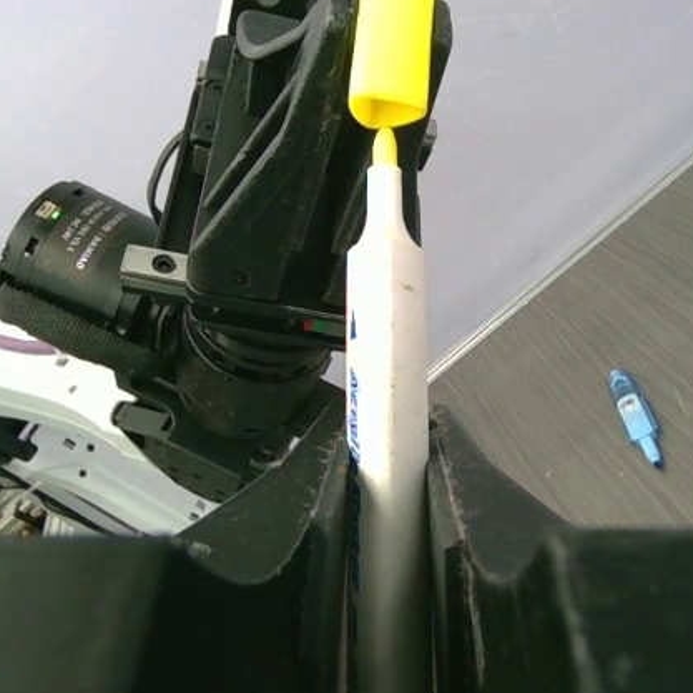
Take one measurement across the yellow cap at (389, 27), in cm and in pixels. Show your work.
Real span ≈ 1.2 cm
Endpoints: (356, 26), (431, 30)
Span in the image = √((431 − 356)² + (30 − 26)²) = 75 px
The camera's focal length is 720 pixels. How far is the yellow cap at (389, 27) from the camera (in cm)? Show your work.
Distance from the camera = focal length × real span / span in the image = 720 × 1.2 / 75 = 11.5 cm
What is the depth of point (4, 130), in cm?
68.3
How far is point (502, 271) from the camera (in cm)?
90.8
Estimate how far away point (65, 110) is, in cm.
68.8
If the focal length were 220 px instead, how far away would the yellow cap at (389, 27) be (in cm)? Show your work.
Distance from the camera = focal length × real span / span in the image = 220 × 1.2 / 75 = 3.5 cm
